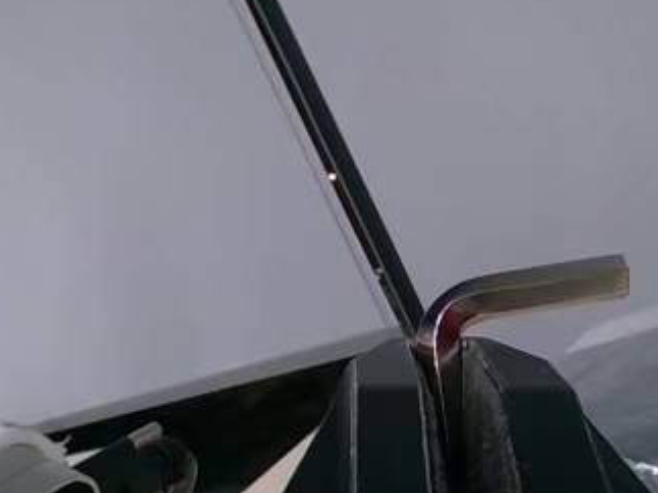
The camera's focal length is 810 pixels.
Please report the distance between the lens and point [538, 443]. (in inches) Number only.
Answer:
2.7
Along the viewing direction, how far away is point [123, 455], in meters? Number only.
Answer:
0.172
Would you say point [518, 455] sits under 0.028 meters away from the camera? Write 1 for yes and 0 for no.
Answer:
0
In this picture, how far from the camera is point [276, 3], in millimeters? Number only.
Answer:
902
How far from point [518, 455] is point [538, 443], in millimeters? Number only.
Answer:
3
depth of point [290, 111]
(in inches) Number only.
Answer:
37.9
